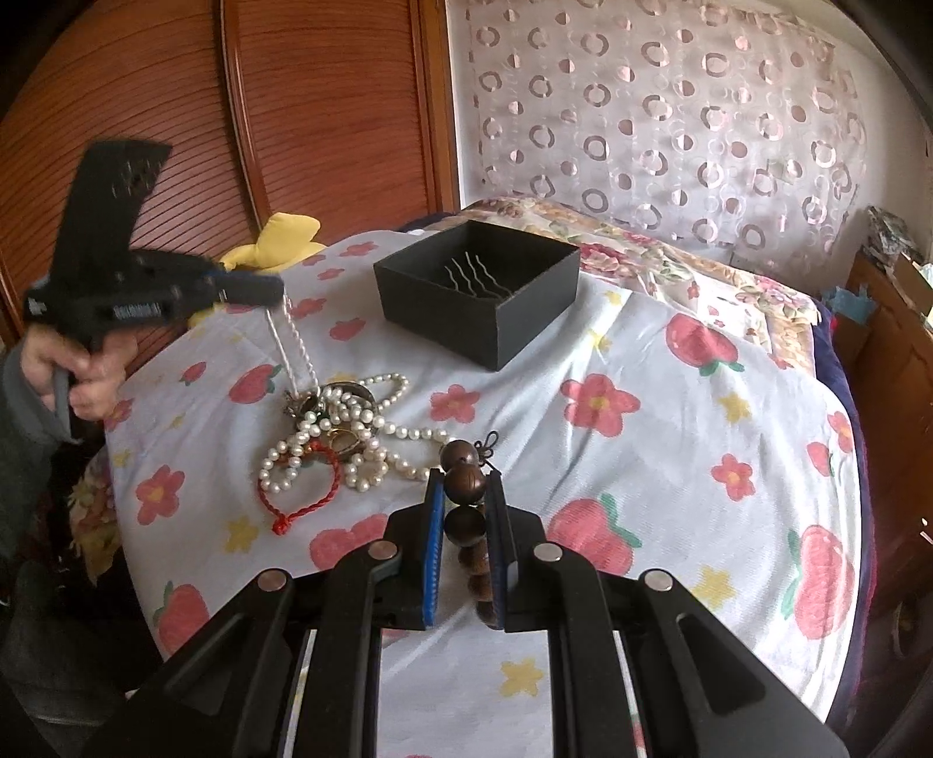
**Can you estimate how wide the black box at (487,327) actually is (m)?**
0.161 meters

**The wooden wardrobe at (319,109) is how far from the camera (m)?**
Around 0.715 meters.

